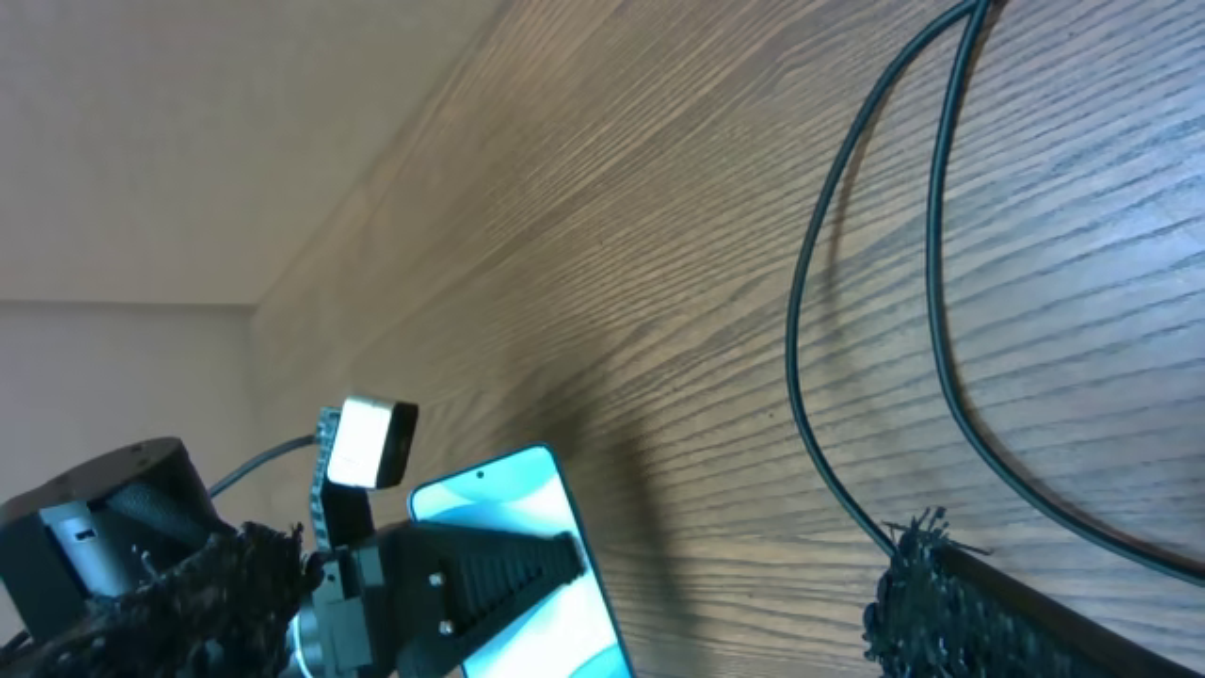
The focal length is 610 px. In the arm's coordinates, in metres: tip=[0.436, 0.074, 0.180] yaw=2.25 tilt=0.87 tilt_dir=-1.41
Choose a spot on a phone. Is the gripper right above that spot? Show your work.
Phone: pixel (545, 503)
Where the gripper would land: (962, 417)
Error right in the image ≈ -0.155 m
Error up in the image ≈ -0.052 m
Image right, in the arm's axes = (cos(yaw), sin(yaw)) = (cos(2.25), sin(2.25)) = (-0.628, 0.778)
Image up, in the arm's axes = (-sin(yaw), cos(yaw)) = (-0.778, -0.628)
Move = error right × image right + error up × image up = -0.155 × (-0.628, 0.778) + (-0.052) × (-0.778, -0.628) = (0.138, -0.088) m
Goal = tip + move = (0.436, 0.074) + (0.138, -0.088) = (0.574, -0.014) m
Length of the move = √(0.138² + (-0.088)²) = 0.164 m
Lined up (within 0.02 m)? 0.164 ≥ 0.02, so no
